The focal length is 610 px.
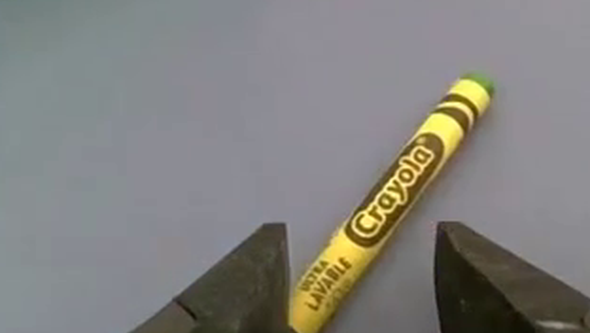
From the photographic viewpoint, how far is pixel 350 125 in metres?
0.141

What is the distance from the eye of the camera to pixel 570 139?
13.3 cm

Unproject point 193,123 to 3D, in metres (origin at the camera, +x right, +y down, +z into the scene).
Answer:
(-0.024, -0.010, 0.146)

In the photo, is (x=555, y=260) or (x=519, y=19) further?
(x=519, y=19)

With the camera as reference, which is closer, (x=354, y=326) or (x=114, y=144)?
(x=354, y=326)

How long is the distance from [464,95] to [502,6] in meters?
0.038

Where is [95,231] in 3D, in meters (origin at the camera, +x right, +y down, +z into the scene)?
(-0.042, 0.014, 0.133)

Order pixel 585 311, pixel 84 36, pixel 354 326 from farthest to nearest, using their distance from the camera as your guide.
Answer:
pixel 84 36 > pixel 354 326 > pixel 585 311

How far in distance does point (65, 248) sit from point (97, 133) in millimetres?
30

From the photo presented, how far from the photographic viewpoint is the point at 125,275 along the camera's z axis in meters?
0.127

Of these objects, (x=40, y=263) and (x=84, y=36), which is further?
(x=84, y=36)

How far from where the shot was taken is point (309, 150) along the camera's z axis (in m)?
0.138

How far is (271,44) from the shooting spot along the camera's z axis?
157 mm

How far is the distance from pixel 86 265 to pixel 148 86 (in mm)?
48

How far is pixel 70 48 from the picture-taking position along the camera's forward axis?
164 millimetres

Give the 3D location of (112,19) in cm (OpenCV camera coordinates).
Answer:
(-5.0, -4.0, 16.8)

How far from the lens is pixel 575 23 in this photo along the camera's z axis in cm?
15.1

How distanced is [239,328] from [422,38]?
106 millimetres

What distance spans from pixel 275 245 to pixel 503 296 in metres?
0.034

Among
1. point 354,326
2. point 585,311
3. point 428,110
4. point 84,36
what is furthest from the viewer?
point 84,36

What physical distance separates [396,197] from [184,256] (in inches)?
1.76

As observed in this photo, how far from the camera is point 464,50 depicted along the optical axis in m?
0.150

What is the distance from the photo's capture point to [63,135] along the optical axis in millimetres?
148
